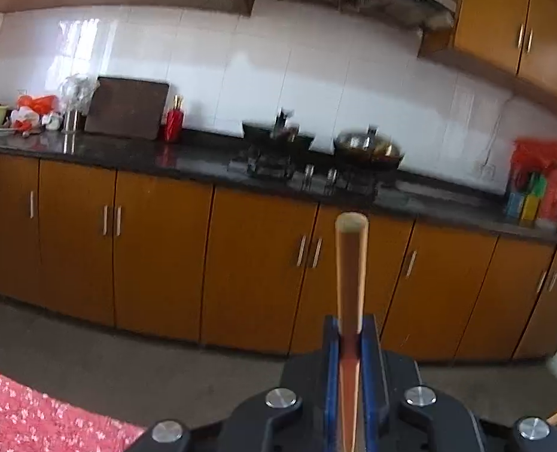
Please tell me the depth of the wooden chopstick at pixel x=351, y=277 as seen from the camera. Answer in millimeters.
92
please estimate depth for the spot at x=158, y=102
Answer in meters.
1.697
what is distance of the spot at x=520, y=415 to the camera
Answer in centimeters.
125.6
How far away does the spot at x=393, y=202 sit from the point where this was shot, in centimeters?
139.6
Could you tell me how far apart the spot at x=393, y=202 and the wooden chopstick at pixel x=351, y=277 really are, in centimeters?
137.9
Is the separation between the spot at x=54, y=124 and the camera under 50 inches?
no
